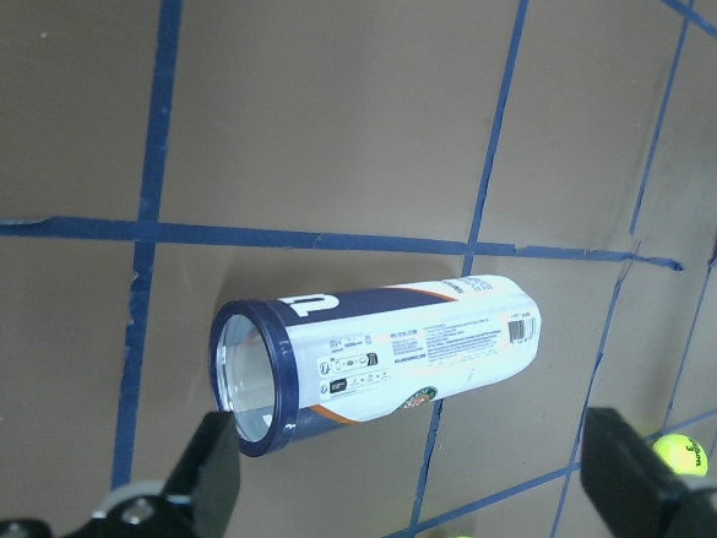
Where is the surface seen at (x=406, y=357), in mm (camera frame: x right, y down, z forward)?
(25, 47, 304)

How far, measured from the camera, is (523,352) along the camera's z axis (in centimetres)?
37.1

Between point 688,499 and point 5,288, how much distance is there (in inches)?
10.11

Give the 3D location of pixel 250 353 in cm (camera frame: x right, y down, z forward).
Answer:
(-5.6, 4.4, 30.0)

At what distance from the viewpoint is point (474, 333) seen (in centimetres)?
33.9

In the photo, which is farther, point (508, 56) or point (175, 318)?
point (508, 56)

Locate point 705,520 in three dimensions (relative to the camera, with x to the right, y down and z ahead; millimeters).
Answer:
(57, 41, 92)

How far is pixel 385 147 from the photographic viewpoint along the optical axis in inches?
13.96

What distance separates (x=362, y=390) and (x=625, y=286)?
421 millimetres

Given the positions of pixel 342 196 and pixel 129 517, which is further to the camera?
pixel 342 196

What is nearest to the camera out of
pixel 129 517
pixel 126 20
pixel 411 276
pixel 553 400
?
pixel 129 517

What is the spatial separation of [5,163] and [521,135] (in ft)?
1.102

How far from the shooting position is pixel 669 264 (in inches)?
25.60

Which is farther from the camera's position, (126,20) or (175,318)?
(175,318)

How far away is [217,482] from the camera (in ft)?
0.410

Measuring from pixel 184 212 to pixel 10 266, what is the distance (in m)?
0.079

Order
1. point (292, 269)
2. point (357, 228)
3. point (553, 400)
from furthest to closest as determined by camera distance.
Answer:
point (553, 400)
point (357, 228)
point (292, 269)

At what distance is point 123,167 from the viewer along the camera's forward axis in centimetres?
26.3

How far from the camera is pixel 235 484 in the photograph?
5.58 inches

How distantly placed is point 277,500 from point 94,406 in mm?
144

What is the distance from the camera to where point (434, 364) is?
0.318 meters

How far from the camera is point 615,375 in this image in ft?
2.093

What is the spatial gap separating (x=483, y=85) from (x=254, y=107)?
176 mm
